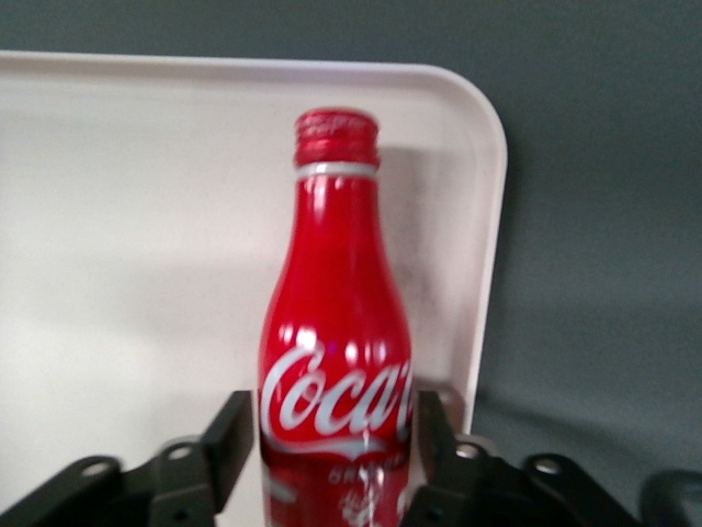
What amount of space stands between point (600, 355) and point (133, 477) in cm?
16.1

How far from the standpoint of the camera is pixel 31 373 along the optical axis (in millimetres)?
210

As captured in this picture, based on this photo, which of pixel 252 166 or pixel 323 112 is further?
pixel 252 166

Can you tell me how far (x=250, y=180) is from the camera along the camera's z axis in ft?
0.61

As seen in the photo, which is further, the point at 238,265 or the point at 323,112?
the point at 238,265

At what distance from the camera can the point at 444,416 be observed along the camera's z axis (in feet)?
0.41

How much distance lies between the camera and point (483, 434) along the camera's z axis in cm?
17.0

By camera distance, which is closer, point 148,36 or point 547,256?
point 547,256

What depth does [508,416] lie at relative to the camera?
0.550 feet

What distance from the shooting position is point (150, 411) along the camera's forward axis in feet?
0.65

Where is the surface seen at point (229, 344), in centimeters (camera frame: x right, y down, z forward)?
(-5.7, 3.6, 19.0)

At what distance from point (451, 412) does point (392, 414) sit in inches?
2.11

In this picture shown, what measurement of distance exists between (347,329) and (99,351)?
14.7 cm

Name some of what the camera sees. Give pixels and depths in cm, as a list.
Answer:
- coke bottle (337,351): 12.3 cm

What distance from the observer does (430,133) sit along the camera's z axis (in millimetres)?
173

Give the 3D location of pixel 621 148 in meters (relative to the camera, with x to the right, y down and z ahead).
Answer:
(0.101, -0.044, 0.160)

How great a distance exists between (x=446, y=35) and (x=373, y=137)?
69 mm

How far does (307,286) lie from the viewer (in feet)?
0.42
